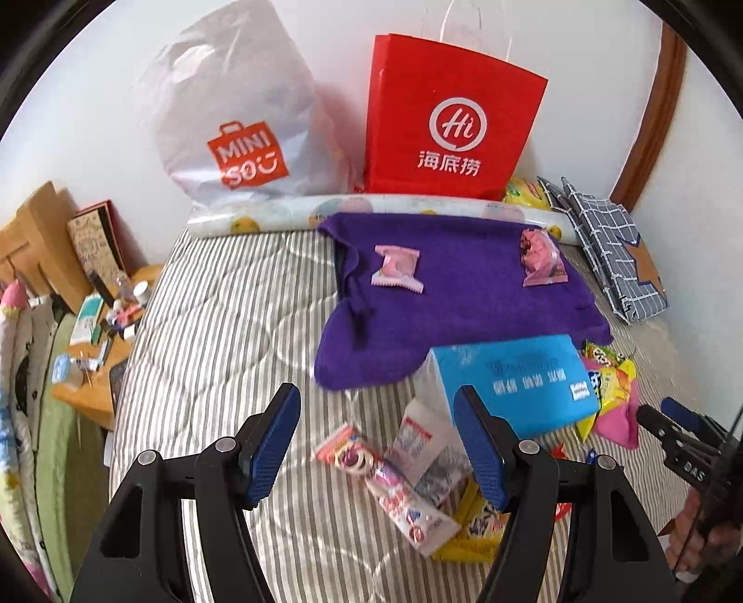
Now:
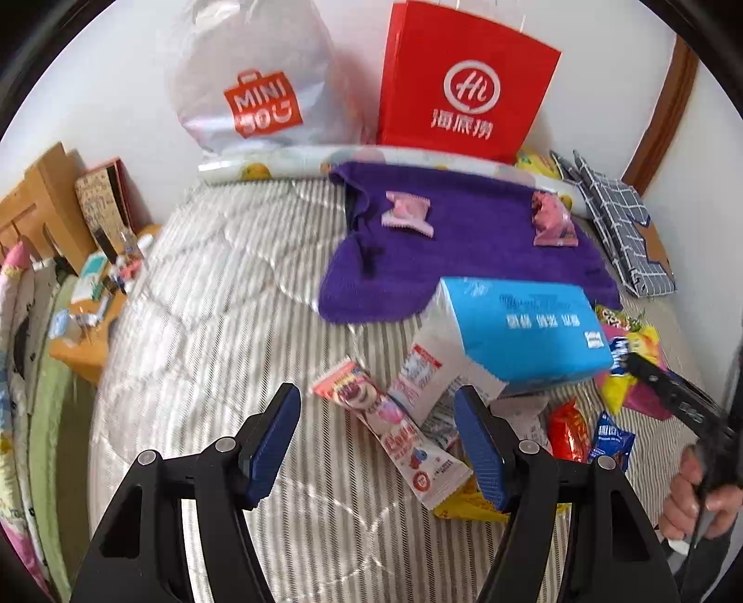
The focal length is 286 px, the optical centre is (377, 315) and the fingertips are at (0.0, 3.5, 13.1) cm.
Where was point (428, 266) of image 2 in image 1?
[419, 325]
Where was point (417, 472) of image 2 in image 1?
[412, 526]
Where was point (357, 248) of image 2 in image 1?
[349, 315]
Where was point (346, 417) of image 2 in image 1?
[347, 479]
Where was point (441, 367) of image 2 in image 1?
[431, 438]
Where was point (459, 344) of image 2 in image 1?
[448, 416]
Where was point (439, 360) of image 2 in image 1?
[430, 432]
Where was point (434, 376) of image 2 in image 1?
[425, 446]
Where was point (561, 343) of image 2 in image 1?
[546, 400]
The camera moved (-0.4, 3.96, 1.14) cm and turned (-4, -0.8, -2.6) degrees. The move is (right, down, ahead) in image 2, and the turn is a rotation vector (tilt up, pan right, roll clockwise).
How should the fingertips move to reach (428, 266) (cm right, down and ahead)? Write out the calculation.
In image 1: (419, 325)
Lens distortion: small
With the camera's turn undone = (419, 325) rotated by (4, 0.8, 2.6) degrees = (423, 307)
Parallax in y = 307 - 266 = 41 px
Pixels from centre = 307 - 315 = -8 px
Depth = (focal length · move down - pixels from centre · move ahead) / parallax = (286 · 3.96 - (-8) · 1.14) / 41 = (1132.56 - (-9.12)) / 41 = 1141.68 / 41 = 27.8 cm
Right of the camera ≈ 5.1 cm
Down from the camera ≈ -4.9 cm
Offset = (right, down, depth) - fingertips = (5.1, -4.9, 27.8) - (0.0, 3.5, 13.1) = (5.1, -8.4, 14.7) cm
Between the fingers? no
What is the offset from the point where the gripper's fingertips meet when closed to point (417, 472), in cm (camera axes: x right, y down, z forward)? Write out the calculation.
In image 1: (412, 526)
Lens distortion: too large to triangulate
Estimated depth ≈ 15.3 cm
Right of the camera ≈ 2.4 cm
Down from the camera ≈ 9.4 cm
Offset = (right, down, depth) - fingertips = (2.4, 9.4, 15.3) - (0.0, 3.5, 13.1) = (2.4, 5.9, 2.2) cm
Between the fingers? no
